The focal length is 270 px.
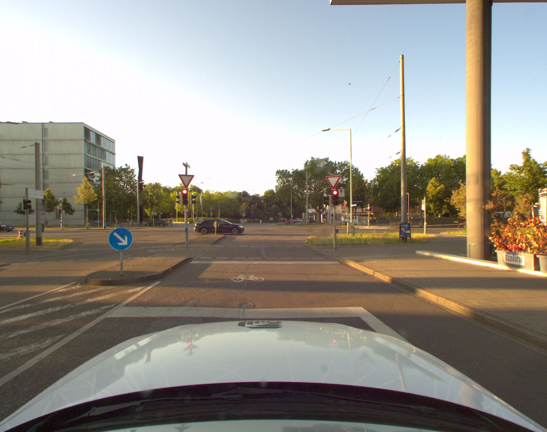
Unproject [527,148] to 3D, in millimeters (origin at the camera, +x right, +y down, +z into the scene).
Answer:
(21227, -5602, 24067)

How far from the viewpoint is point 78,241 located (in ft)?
64.1

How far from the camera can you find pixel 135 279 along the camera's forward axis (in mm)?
6461

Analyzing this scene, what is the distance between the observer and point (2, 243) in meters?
17.5

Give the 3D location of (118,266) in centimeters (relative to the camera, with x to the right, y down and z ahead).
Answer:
(-492, 159, 813)

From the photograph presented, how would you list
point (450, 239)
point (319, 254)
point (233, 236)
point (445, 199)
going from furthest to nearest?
1. point (233, 236)
2. point (450, 239)
3. point (319, 254)
4. point (445, 199)

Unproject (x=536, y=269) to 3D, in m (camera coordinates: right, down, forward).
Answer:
(6.57, 1.32, 7.18)

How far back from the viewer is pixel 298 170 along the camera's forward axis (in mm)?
72169

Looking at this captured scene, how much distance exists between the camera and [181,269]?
8.35 metres

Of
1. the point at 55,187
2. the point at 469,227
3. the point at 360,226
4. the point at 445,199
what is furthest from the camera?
the point at 55,187

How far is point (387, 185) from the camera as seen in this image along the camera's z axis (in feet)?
205

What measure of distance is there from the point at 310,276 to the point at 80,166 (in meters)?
78.6

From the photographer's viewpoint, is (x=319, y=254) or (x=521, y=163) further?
(x=521, y=163)

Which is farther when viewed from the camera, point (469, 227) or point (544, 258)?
point (469, 227)

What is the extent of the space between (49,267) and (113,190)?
5647 centimetres

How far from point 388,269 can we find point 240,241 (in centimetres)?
1260

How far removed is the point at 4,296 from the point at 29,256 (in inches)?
379

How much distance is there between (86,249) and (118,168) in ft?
213

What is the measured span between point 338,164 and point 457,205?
62.1 m

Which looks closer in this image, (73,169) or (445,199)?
(445,199)

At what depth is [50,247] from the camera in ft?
51.0

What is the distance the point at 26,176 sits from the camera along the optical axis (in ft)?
212

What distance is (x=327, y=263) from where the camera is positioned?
32.8 ft
